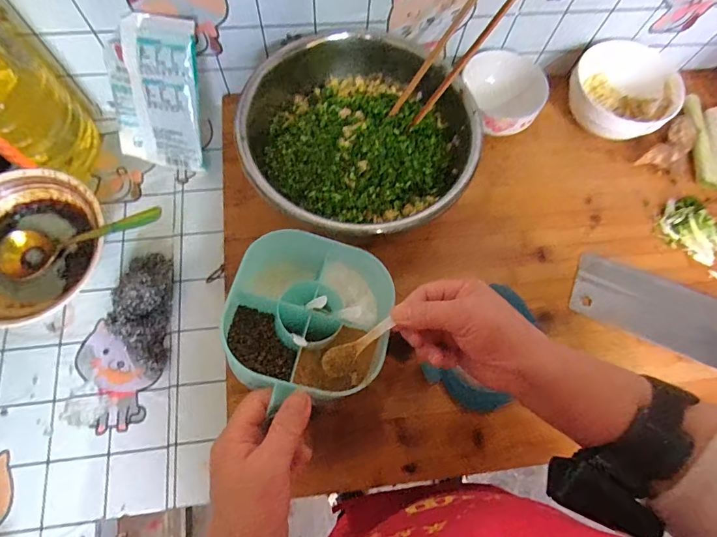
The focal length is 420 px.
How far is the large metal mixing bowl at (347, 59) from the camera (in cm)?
48.2
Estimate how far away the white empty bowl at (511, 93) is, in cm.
53.7
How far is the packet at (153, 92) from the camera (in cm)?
47.6
